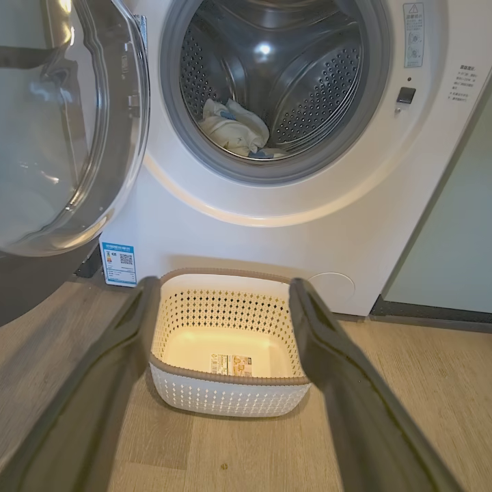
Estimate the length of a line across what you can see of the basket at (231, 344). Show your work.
Actual size ≈ 25.4 cm
Edges: (226, 415), (238, 272)
Apparent size = √((238 − 226)² + (415 − 272)²) = 144 px
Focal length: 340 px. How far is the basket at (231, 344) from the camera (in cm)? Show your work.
Distance = focal length × actual size / apparent size = 340 × 25.4 / 144 = 60.0 cm
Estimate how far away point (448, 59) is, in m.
0.464
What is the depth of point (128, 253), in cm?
71.6
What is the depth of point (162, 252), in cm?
70.8
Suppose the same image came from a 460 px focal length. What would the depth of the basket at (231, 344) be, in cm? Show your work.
Distance = focal length × actual size / apparent size = 460 × 25.4 / 144 = 81.1 cm
